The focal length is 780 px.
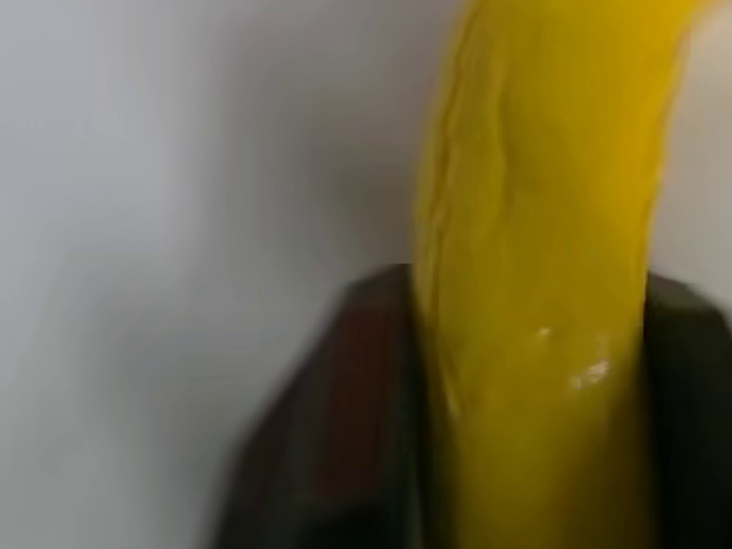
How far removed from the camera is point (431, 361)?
6.9 cm

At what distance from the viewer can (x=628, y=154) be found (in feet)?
0.229

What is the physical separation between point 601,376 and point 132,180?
0.249ft

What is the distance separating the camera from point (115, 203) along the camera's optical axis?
0.114 m

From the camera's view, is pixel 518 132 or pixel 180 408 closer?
pixel 518 132

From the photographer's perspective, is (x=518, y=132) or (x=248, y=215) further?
(x=248, y=215)

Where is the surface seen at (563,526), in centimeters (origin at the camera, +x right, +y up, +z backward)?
(1.7, -2.1, -6.4)

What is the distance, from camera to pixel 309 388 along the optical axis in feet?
0.216

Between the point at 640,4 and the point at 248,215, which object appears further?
the point at 248,215

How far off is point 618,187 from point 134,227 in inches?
2.75

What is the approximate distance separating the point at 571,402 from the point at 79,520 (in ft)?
0.209

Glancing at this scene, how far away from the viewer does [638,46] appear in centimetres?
7.2

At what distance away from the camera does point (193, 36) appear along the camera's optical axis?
12.2 centimetres

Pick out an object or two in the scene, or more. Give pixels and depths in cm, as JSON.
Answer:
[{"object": "banana", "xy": [555, 254], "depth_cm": 6.6}]

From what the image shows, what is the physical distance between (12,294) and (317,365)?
61 millimetres

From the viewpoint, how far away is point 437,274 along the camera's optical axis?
0.070 metres

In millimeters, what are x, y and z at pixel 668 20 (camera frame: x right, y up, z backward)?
(31, 26, -75)

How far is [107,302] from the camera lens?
10.8 cm
